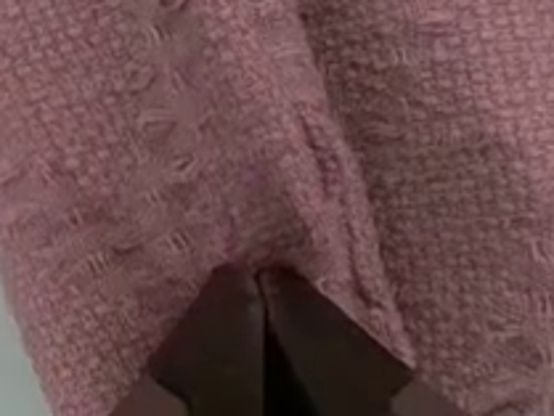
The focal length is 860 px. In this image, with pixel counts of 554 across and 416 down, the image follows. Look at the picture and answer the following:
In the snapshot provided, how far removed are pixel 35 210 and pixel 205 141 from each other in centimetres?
2.6

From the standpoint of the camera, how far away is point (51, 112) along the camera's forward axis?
113 millimetres

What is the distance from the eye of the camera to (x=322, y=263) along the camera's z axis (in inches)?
4.48

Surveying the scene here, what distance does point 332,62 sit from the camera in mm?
120

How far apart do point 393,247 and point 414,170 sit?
1.1cm

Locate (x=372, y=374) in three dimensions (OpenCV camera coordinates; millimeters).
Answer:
(8, 14, 78)

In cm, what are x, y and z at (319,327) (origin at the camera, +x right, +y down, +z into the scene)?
(0.4, 1.2, 8.7)

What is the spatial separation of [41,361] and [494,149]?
0.226 ft

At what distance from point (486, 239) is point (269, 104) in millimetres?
36

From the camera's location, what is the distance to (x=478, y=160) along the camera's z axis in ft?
0.400

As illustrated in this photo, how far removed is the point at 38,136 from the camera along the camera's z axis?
0.114 meters

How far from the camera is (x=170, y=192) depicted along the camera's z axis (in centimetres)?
11.4

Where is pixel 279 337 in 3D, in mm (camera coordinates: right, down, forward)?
(0, 13, 85)

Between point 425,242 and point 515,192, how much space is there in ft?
0.045

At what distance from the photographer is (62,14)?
112 mm

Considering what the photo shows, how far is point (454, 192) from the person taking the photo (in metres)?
0.123

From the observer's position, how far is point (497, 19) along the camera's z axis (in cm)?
12.1
